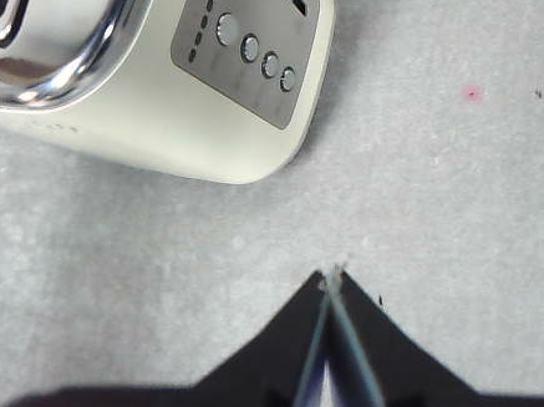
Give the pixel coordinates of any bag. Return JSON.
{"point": null}
By how much, and which way, is the button located at <227, 30> off to the side of the gripper (inches)? A rough figure will do. Return JSON. Use signs: + is right.
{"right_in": -2}
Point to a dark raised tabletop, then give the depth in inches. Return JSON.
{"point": null, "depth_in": null}
